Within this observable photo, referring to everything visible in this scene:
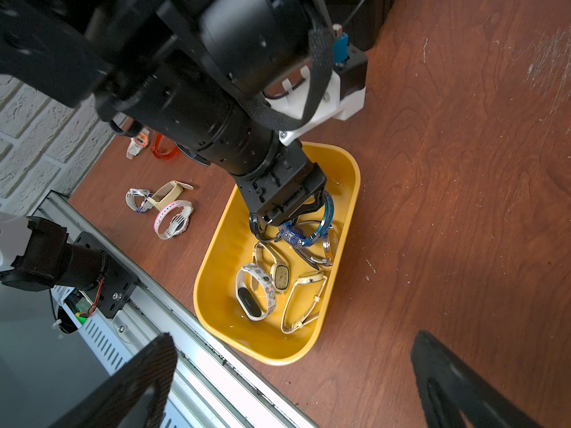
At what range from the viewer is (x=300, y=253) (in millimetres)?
311

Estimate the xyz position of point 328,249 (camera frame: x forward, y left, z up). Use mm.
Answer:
(294, -53, -41)

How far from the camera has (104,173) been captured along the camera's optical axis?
55.2 cm

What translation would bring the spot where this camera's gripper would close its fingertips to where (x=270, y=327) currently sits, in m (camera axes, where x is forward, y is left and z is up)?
(0.210, 0.023, -0.083)

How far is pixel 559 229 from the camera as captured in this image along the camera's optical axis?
0.826 ft

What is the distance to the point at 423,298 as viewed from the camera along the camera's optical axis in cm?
27.1

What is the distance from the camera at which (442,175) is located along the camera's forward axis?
0.313 m

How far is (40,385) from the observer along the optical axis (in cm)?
39.4

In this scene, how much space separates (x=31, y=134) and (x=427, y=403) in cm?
80.5

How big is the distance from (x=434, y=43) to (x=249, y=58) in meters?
0.433

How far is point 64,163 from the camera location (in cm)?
61.5

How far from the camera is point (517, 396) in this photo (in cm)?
21.9

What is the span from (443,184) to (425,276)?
0.384ft

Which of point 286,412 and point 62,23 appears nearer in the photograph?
point 62,23

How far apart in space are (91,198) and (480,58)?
76.2 centimetres

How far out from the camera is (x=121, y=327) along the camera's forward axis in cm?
38.3

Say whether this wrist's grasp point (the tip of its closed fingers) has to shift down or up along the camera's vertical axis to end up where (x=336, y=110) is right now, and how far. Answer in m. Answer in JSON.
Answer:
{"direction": "up", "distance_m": 0.120}

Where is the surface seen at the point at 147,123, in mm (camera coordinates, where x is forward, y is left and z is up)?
(141, 79, 49)

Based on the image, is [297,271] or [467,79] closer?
[297,271]

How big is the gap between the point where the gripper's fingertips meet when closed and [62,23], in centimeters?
15.3

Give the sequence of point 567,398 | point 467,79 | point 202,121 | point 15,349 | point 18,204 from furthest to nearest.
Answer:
point 18,204 → point 15,349 → point 467,79 → point 567,398 → point 202,121

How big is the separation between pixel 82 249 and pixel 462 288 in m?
0.549

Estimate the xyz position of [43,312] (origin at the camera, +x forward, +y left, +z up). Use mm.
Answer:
(450, 431, -165)

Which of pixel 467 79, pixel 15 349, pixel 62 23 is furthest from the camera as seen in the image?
pixel 15 349

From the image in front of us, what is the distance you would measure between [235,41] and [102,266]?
1.497ft

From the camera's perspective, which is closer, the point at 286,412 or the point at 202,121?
the point at 202,121

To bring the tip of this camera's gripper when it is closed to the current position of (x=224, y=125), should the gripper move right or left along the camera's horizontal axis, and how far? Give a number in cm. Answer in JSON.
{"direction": "left", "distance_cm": 4.6}
